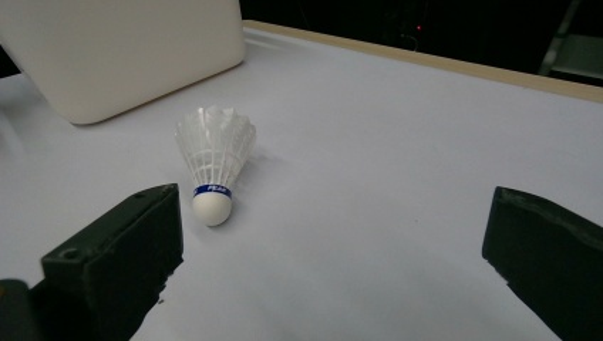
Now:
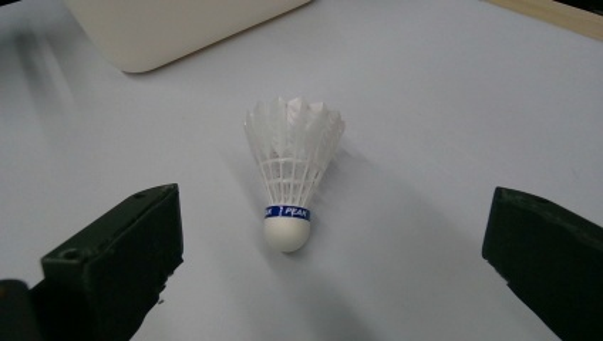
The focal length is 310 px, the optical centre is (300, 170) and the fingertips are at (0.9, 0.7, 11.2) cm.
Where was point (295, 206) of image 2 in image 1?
[216, 184]
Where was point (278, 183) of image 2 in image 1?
[201, 170]
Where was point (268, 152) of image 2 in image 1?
[192, 149]
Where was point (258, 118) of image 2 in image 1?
[183, 125]
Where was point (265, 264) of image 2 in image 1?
[196, 239]
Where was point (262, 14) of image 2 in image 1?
[198, 74]
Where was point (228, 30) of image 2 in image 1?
[168, 87]
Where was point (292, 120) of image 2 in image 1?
[209, 121]
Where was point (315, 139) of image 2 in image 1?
[228, 135]
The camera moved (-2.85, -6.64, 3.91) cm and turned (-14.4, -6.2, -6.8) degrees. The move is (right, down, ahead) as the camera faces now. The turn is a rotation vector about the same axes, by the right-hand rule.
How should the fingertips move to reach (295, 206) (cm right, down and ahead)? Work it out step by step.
Same point in image 1: (216, 184)
Lens distortion: small
Without the rotation = (216, 184) rotated by (14.4, 6.2, 6.8) degrees = (253, 98)
Disparity in y = 98 − 206 = -108 px
Pixels from centre = 98 − 170 = -72 px
Depth = (focal length × move down − pixels from centre × move ahead) ÷ disparity = (310 × (-6.64) − (-72) × 3.91) ÷ (-108) = (-2058.4 − (-281.52)) ÷ (-108) = -1776.88 ÷ (-108) = 16.5 cm
Right of the camera = (x − centre x) × depth ÷ focal length = (295 − 300) × 16.5 ÷ 310 = -0.3 cm
Down from the camera = (y − centre y) × depth ÷ focal length = (206 − 170) × 16.5 ÷ 310 = 1.9 cm
From the fingertips = (right, down, depth) − fingertips = (-0.3, 1.9, 16.5) − (0.9, 0.7, 11.2) = (-1.2, 1.2, 5.3) cm
Would the fingertips close on that exact spot? no
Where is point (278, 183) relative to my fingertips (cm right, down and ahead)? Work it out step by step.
Same point in image 1: (201, 170)
Lens distortion: small
Without the rotation = (201, 170) rotated by (14.4, 6.2, 6.8) degrees = (239, 82)
Disparity in y = 82 − 183 = -101 px
Pixels from centre = 82 − 170 = -88 px
Depth = (focal length × move down − pixels from centre × move ahead) ÷ disparity = (310 × (-6.64) − (-88) × 3.91) ÷ (-101) = (-2058.4 − (-344.08)) ÷ (-101) = -1714.32 ÷ (-101) = 17.0 cm
Right of the camera = (x − centre x) × depth ÷ focal length = (278 − 300) × 17.0 ÷ 310 = -1.2 cm
Down from the camera = (y − centre y) × depth ÷ focal length = (183 − 170) × 17.0 ÷ 310 = 0.7 cm
From the fingertips = (right, down, depth) − fingertips = (-1.2, 0.7, 17.0) − (0.9, 0.7, 11.2) = (-2.1, 0.0, 5.8) cm
Would the fingertips close on that exact spot? no
